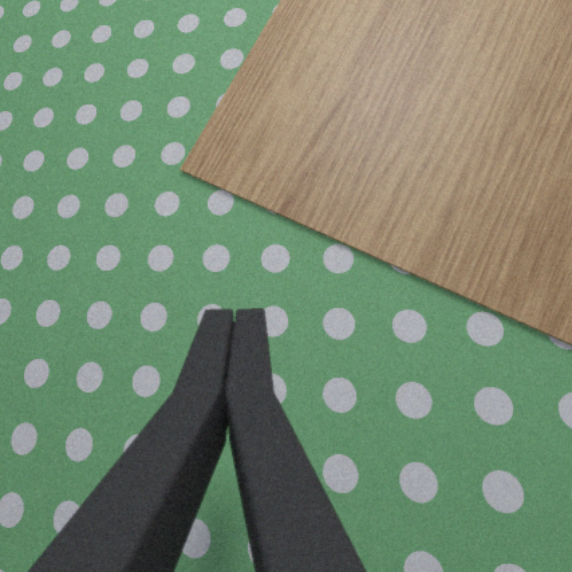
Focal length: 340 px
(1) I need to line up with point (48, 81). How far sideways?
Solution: left: 14.6 cm
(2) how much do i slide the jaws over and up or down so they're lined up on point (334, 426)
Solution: right: 4.1 cm / down: 7.6 cm
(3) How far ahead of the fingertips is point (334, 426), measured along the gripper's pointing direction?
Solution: approx. 2.9 cm
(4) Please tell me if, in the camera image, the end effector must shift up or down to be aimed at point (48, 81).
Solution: up
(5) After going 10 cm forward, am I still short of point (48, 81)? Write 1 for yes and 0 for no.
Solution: 1
